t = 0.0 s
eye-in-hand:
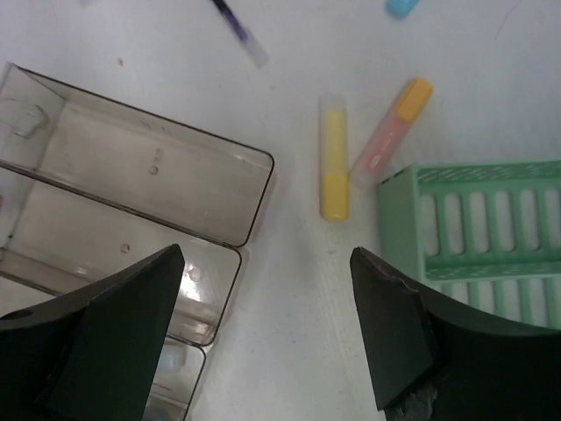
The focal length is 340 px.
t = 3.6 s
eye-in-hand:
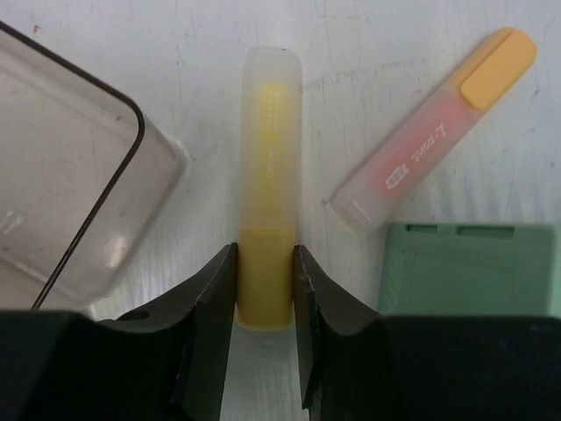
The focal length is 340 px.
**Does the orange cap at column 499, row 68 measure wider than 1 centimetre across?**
Yes.

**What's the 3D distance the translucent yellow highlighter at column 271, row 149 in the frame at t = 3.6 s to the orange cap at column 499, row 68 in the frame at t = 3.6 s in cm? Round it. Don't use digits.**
Eleven centimetres.

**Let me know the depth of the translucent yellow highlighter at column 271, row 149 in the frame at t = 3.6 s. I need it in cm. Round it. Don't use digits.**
Fourteen centimetres.

